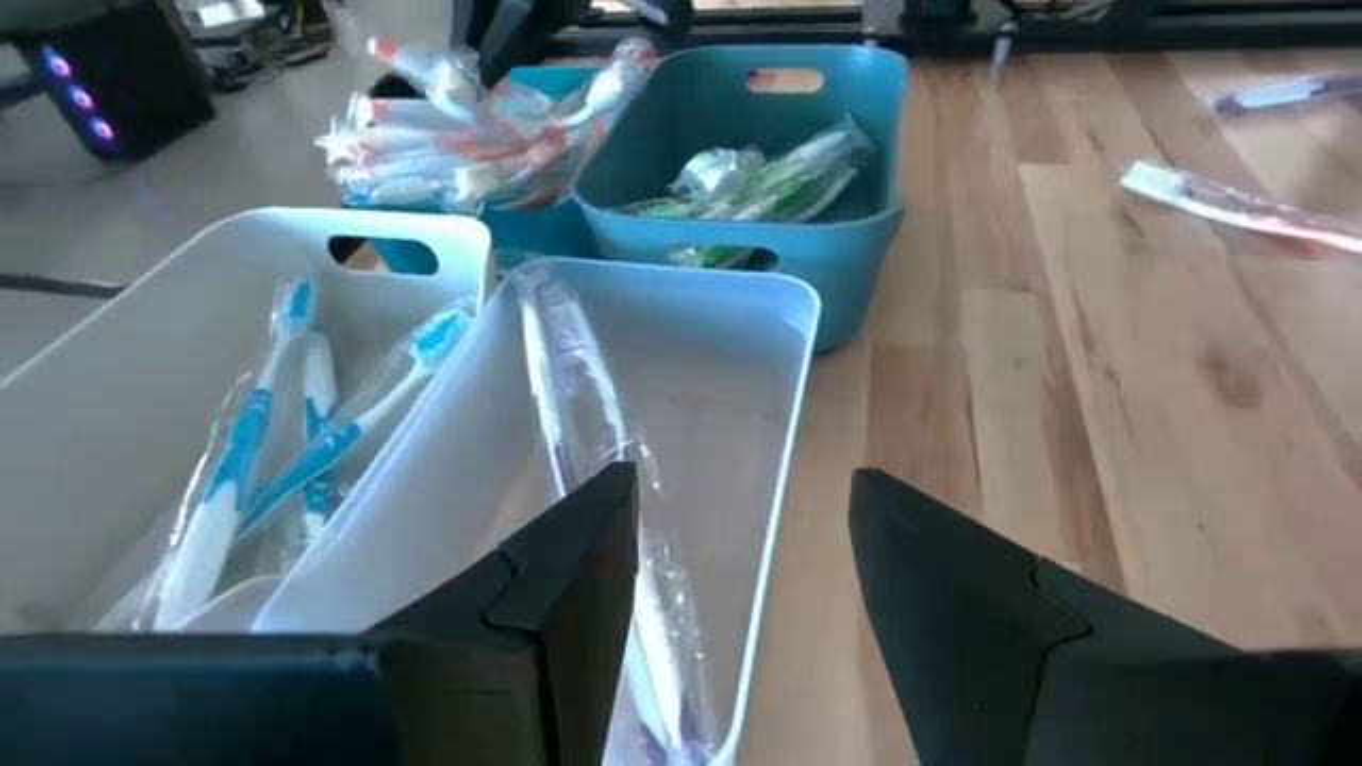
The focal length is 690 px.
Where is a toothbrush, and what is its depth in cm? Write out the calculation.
Pixel: (428, 343)
Edges: (248, 533), (463, 312)
Span in the image = √((463 − 248)² + (533 − 312)²) = 308 px
True span ≈ 11.2 cm
Depth = focal length × true span ÷ span in the image = 690 × 11.2 ÷ 308 = 25.1 cm
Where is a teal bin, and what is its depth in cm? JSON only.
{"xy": [696, 109], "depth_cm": 43.0}
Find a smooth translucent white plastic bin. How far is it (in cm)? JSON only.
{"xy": [111, 401], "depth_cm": 26.3}
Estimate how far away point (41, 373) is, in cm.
24.1
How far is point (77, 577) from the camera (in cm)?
25.4
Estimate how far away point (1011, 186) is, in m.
0.423
